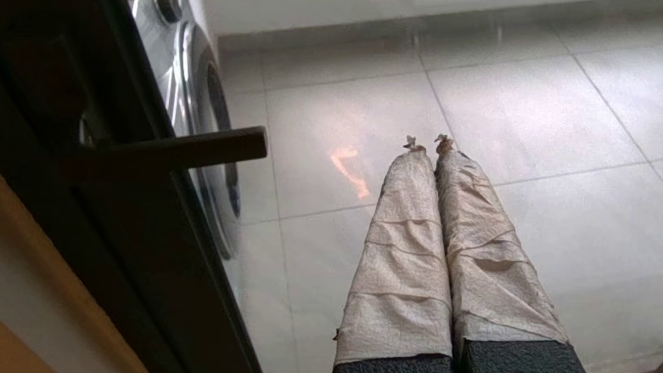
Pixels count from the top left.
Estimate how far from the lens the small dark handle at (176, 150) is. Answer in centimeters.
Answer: 30.6 centimeters
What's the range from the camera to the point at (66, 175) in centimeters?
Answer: 31.6 centimeters
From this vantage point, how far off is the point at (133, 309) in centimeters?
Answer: 46.6 centimeters
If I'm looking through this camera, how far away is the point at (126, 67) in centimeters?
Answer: 30.1 centimeters
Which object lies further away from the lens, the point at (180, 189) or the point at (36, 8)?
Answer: The point at (180, 189)
